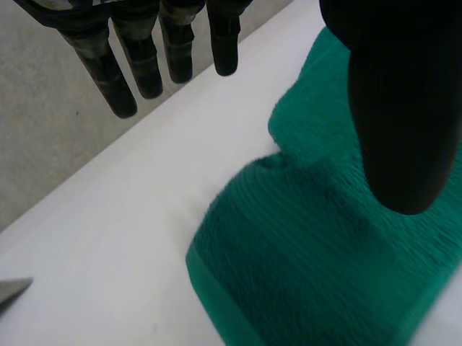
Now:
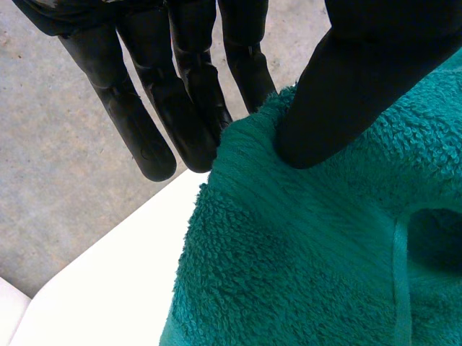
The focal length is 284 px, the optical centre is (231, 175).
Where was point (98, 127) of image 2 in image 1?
[38, 82]
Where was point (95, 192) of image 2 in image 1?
[40, 148]
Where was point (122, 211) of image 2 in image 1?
[70, 167]
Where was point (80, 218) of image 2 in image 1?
[26, 173]
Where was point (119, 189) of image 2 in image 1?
[65, 145]
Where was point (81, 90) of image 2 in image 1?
[15, 41]
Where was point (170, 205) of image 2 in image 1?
[116, 158]
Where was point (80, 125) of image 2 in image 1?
[18, 78]
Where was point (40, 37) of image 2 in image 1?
out of view
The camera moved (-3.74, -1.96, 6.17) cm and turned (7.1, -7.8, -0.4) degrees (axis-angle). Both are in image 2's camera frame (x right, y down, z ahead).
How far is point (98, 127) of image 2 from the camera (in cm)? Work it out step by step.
Same point in image 1: (38, 82)
Lens distortion: small
Without the rotation = (38, 82) rotated by (-7.1, 7.8, 0.4) degrees = (95, 124)
Parallax in x = 95 - 98 = -3 px, too small to triangulate
Estimated depth: about 60.1 cm
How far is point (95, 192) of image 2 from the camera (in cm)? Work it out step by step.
Same point in image 1: (40, 148)
Lens distortion: small
Without the rotation = (40, 148) rotated by (-7.1, 7.8, 0.4) degrees = (92, 183)
Parallax in y = 183 - 192 = -9 px, too small to triangulate
Estimated depth: about 62.3 cm
